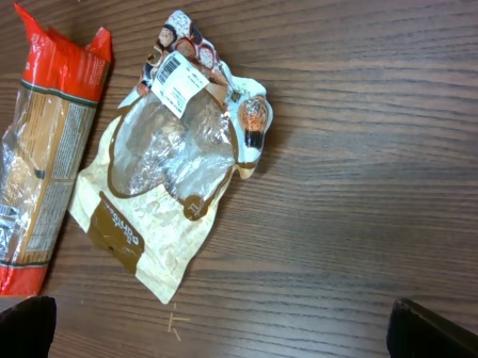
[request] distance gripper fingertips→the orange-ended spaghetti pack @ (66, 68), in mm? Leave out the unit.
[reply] 282
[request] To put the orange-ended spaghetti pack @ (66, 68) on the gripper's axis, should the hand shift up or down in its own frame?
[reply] up
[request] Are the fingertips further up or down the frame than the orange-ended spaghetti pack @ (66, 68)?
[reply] down
